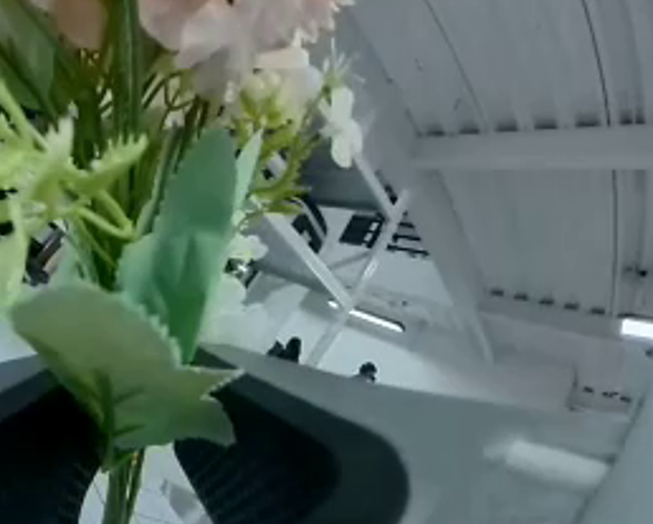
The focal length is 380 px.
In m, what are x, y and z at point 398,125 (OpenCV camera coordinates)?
(0.523, -0.883, 2.641)

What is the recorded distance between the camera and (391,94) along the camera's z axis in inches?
99.15

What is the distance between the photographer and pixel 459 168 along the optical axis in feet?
8.715

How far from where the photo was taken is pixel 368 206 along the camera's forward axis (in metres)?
1.761

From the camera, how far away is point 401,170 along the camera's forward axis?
2787 millimetres

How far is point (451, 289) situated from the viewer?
384.1 cm

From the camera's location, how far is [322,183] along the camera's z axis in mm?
1758

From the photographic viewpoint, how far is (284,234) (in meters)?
1.304

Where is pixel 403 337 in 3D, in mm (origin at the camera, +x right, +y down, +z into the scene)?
(1045, 1013, 5657)

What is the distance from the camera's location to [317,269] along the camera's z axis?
1468 mm

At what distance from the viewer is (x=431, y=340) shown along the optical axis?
5510mm

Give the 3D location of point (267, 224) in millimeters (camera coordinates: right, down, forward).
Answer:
(-190, -122, 1287)

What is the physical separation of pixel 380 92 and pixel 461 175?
0.928m
